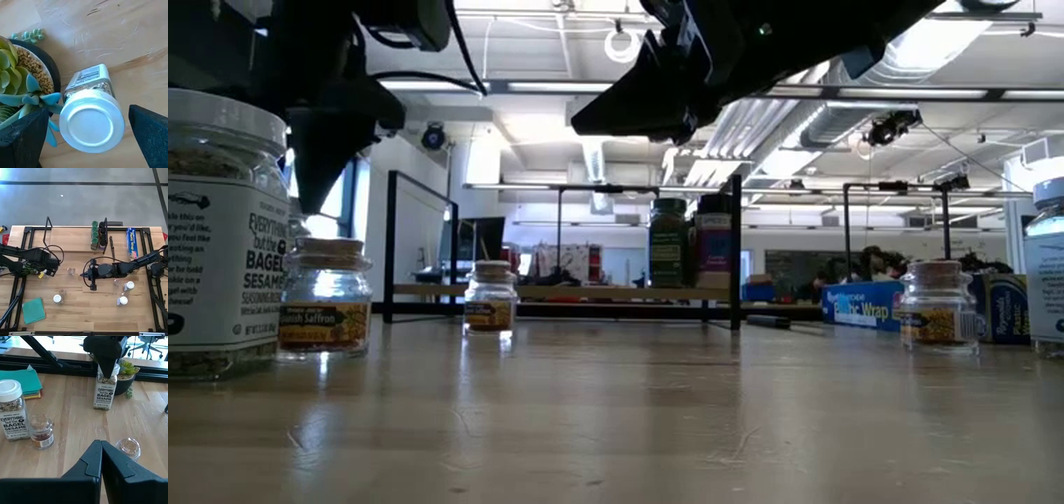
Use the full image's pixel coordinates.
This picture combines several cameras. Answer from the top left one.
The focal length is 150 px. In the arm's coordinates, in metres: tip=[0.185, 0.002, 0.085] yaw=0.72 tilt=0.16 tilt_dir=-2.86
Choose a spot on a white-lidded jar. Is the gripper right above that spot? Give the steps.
White-lidded jar: pixel (91, 118)
Going straight down, the gripper lands at: (86, 111)
Gap right in the picture ≈ 0.004 m
Gap up in the picture ≈ 0.000 m
Picture right, in the arm's axes = (cos(yaw), sin(yaw)) = (cos(0.72), sin(0.72)) = (0.752, 0.659)
Picture up, in the arm's axes = (-sin(yaw), cos(yaw)) = (-0.659, 0.752)
Move = gap right × picture right + gap up × picture up = 0.004 × (0.752, 0.659) + 0.000 × (-0.659, 0.752) = (0.003, 0.003) m
New position = tip + move = (0.185, 0.002) + (0.003, 0.003) = (0.188, 0.005) m
Length of the move = √(0.003² + 0.003²) = 0.004 m
Lined up (within 0.02 m)? 0.004 < 0.02, so yes
